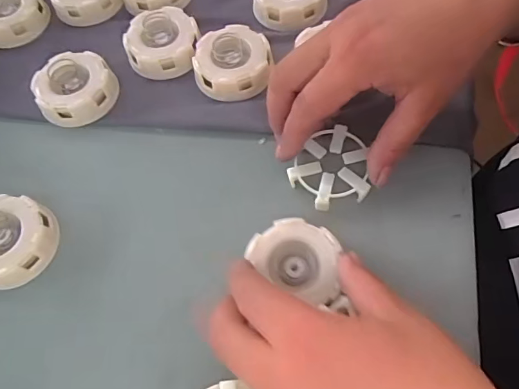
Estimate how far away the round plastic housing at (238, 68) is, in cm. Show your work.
Endpoints: (192, 62), (273, 62)
Real size ~ 6.4 cm
Apparent size = 273 - 192 = 81 px
Focal length ~ 430 px
Distance = focal length * real size / apparent size = 430 * 6.4 / 81 = 34.0 cm
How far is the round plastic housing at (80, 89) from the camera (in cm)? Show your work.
Endpoints: (30, 87), (119, 87)
Real size ~ 7.0 cm
Apparent size = 119 - 30 = 89 px
Distance = focal length * real size / apparent size = 430 * 7.0 / 89 = 33.8 cm
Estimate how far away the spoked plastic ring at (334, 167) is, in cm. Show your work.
Endpoints: (326, 129), (326, 211)
Real size ~ 5.5 cm
Apparent size = 211 - 129 = 82 px
Distance = focal length * real size / apparent size = 430 * 5.5 / 82 = 28.8 cm
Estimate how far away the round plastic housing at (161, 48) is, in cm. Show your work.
Endpoints: (122, 36), (200, 36)
Real size ~ 6.3 cm
Apparent size = 200 - 122 = 78 px
Distance = focal length * real size / apparent size = 430 * 6.3 / 78 = 34.7 cm
